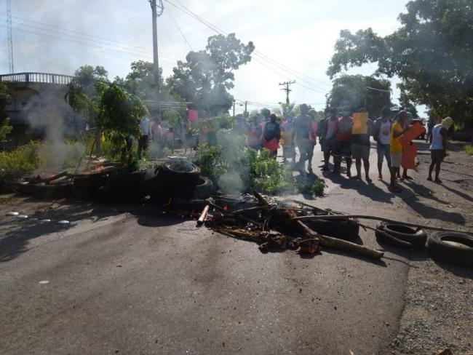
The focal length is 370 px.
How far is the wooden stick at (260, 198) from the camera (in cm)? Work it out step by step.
Edge pixels: (254, 190), (266, 206)
Real span ≈ 32.3 cm
Span in the image = √((266 − 254)² + (206 − 190)²) = 20 px
Depth = focal length × real span ÷ span in the image = 370 × 32.3 ÷ 20 = 597.5 cm
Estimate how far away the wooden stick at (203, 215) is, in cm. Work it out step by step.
Edge pixels: (208, 204), (198, 227)
Real span ≈ 41.6 cm
Span in the image = √((208 − 198)² + (227 − 204)²) = 25 px
Depth = focal length × real span ÷ span in the image = 370 × 41.6 ÷ 25 = 615.7 cm
